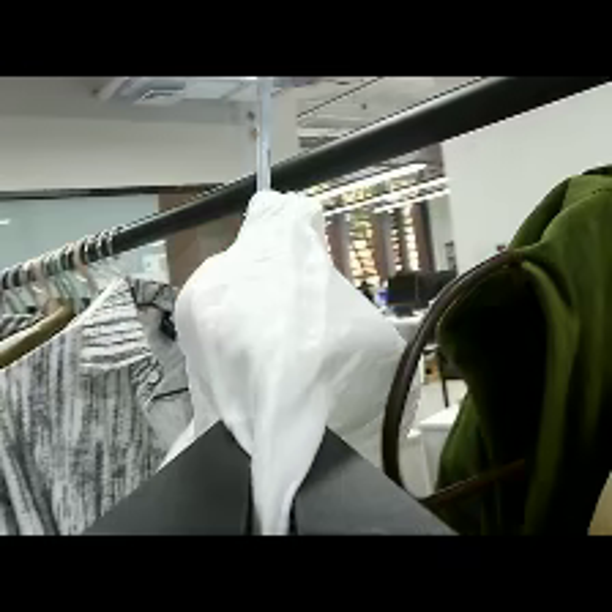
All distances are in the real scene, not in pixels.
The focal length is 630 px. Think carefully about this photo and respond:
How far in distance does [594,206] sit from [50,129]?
4.75 meters

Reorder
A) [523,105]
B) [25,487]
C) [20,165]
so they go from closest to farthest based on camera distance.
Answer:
1. [523,105]
2. [25,487]
3. [20,165]

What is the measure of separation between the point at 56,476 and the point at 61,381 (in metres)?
0.09

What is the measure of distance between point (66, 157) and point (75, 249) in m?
4.15

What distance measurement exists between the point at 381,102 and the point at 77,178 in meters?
2.73

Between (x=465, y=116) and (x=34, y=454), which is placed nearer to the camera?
(x=465, y=116)

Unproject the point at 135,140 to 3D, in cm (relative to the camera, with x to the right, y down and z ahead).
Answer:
(-99.9, -153.3, 483.0)

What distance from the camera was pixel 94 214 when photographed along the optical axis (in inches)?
180.76

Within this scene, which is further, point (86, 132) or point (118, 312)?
point (86, 132)

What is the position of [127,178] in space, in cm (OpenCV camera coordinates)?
(-104.6, -121.9, 475.4)

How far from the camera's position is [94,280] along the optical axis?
0.73m

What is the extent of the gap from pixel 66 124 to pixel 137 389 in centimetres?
443.1

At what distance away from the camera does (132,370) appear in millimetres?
610

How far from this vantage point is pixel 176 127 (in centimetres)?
504.1

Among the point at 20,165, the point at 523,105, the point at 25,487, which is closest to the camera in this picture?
the point at 523,105

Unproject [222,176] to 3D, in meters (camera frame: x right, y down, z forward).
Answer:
(-0.353, -1.365, 5.232)

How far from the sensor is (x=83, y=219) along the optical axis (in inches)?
179.01

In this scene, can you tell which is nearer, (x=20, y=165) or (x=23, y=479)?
(x=23, y=479)

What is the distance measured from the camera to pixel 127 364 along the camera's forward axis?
1.984 feet

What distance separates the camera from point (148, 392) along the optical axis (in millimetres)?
623

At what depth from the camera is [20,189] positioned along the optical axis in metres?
4.27

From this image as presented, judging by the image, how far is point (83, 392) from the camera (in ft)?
1.95

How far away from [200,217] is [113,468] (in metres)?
0.26
